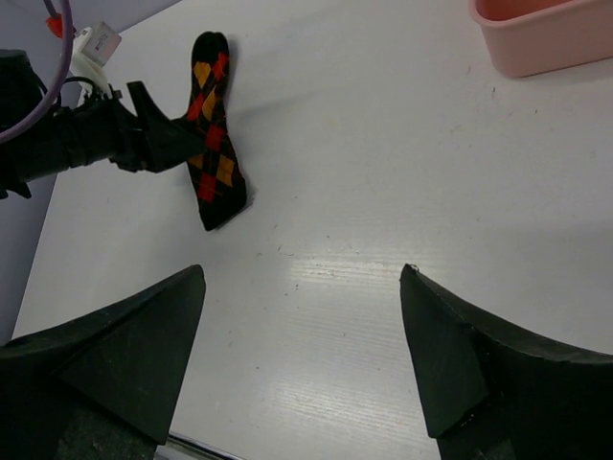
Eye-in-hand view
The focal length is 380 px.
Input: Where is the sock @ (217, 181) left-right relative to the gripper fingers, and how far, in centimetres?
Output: 12.3 to the left
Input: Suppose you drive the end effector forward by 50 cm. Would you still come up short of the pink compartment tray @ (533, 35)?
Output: no
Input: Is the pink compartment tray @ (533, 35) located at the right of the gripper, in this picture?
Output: yes
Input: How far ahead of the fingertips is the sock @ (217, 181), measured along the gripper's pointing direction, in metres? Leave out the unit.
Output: 0.279
